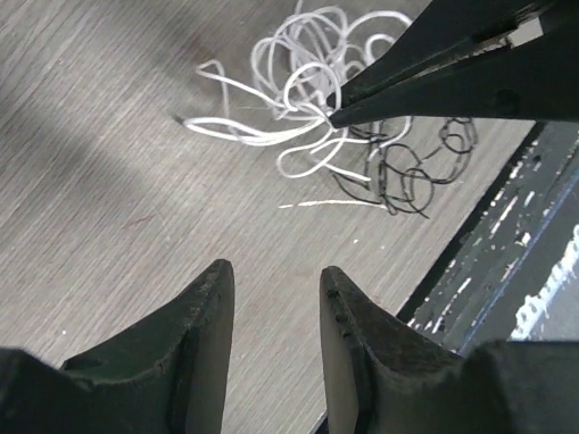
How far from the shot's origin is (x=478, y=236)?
0.367 m

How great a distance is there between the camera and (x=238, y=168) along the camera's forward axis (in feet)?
0.866

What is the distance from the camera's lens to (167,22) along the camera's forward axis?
229 millimetres

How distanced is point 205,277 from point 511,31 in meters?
0.102

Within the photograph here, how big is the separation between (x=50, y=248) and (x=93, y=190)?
3.4 cm

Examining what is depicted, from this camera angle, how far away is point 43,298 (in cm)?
23.2

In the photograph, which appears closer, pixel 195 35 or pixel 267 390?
pixel 195 35

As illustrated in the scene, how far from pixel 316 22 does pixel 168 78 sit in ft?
0.288

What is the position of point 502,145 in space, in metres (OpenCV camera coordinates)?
(0.154, -0.052, 0.357)

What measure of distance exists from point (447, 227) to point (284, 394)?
16.0 centimetres

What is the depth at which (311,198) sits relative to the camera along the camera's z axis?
0.290 metres

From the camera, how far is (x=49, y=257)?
22.9 cm

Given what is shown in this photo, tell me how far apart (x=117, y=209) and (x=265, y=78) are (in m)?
0.101

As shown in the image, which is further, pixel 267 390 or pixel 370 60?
pixel 267 390

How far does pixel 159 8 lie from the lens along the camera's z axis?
8.89 inches

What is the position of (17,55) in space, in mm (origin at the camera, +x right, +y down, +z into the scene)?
(-115, -69, 204)

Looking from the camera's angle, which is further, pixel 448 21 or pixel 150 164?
pixel 150 164

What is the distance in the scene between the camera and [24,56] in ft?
0.672

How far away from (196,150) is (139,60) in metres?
0.051

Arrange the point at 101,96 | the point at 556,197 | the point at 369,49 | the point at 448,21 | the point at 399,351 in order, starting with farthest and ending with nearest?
the point at 556,197
the point at 369,49
the point at 101,96
the point at 448,21
the point at 399,351

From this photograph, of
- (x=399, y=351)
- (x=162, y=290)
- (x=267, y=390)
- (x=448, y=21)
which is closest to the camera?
(x=399, y=351)

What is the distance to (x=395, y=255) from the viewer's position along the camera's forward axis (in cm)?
33.2

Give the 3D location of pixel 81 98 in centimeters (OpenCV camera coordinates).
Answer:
(-9.4, -5.4, 21.9)
